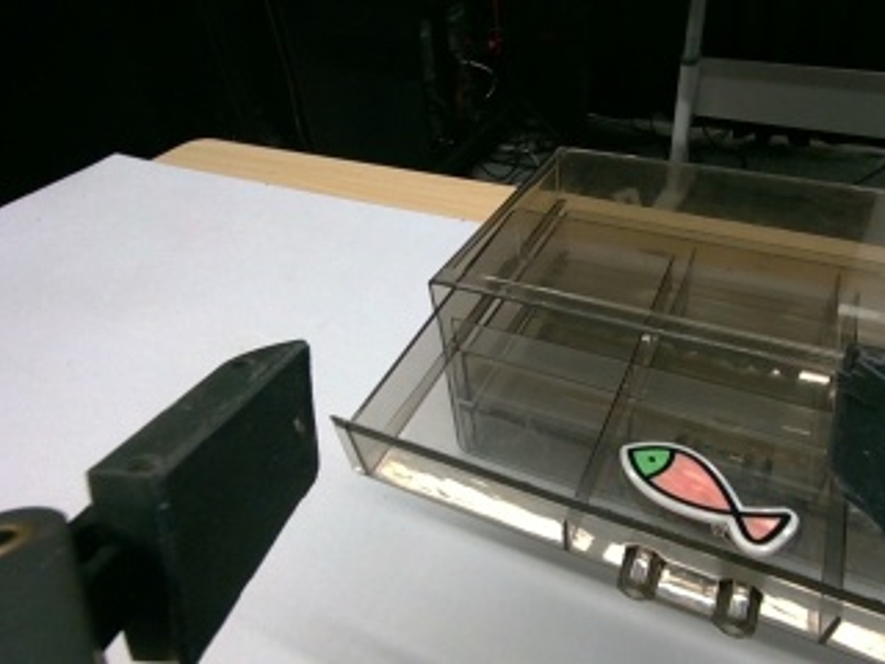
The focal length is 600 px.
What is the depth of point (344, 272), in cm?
42.1
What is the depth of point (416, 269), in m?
0.42
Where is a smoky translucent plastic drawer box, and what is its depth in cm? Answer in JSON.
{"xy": [634, 311], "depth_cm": 20.7}
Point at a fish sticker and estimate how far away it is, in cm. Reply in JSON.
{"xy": [676, 477], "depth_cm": 19.0}
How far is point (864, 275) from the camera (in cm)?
26.3
